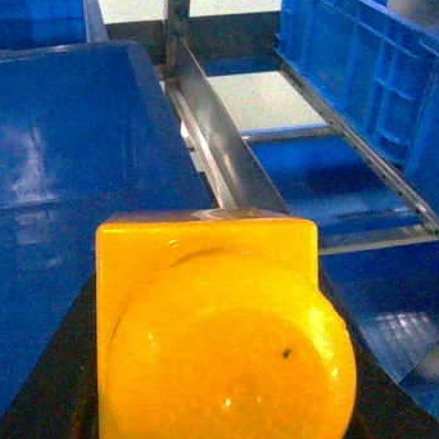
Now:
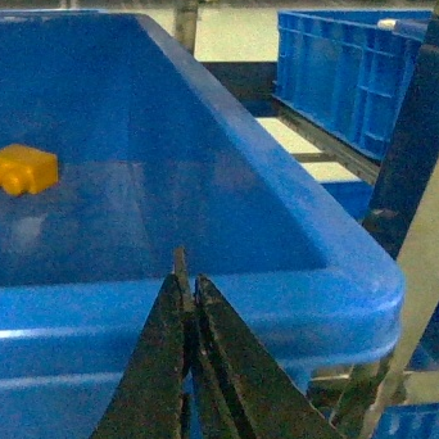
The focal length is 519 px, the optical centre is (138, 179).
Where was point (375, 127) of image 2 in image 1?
[391, 128]
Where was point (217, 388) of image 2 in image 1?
on the gripper
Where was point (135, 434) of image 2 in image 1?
on the gripper
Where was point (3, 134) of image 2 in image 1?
out of view
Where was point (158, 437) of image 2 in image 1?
on the gripper
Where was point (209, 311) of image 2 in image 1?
on the gripper
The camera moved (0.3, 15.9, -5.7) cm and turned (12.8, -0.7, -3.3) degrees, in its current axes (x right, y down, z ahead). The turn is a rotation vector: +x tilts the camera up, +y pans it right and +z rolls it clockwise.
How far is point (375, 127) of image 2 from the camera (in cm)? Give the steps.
In image 1: (391, 128)
Lens distortion: small
Without the rotation = (391, 128) rotated by (-12.8, 0.7, 3.3) degrees = (400, 260)
Parallax in y = 260 - 127 = 133 px
Pixels from centre = 260 - 179 = 81 px
Depth = (focal length × move down - pixels from centre × move ahead) / parallax = (519 × 15.9 - 81 × (-5.7)) / 133 = (8252.1 - (-461.7)) / 133 = 8713.8 / 133 = 65.5 cm
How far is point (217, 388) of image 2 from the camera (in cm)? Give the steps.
In image 1: it moves with the camera, so can't triangulate
Estimated depth ≈ 7.8 cm
